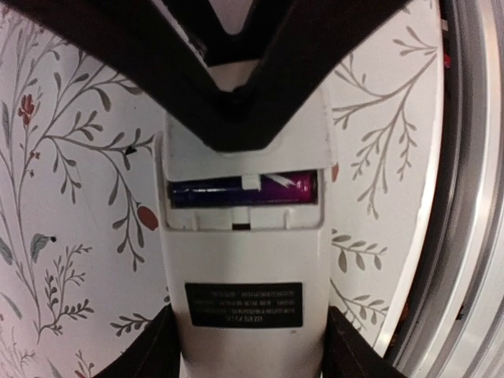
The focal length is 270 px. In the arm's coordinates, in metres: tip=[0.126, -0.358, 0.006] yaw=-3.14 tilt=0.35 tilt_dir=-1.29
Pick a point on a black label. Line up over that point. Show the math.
Black label: at (217, 305)
Spot straight below the gripper: (250, 321)
Error right in the picture: about -0.009 m
Error up in the picture: about 0.015 m
Picture right, in the arm's axes = (cos(yaw), sin(yaw)) = (cos(-3.14), sin(-3.14)) = (-1.000, -0.002)
Picture up, in the arm's axes = (-sin(yaw), cos(yaw)) = (0.002, -1.000)
Move = error right * picture right + error up * picture up = -0.009 * (-1.000, -0.002) + 0.015 * (0.002, -1.000) = (0.009, -0.015) m
Target = tip + move = (0.126, -0.358) + (0.009, -0.015) = (0.135, -0.373) m
Distance to move = sqrt(0.009^2 + (-0.015)^2) = 0.017 m
Already lined up (within 0.02 m)? 0.017 < 0.02, so yes
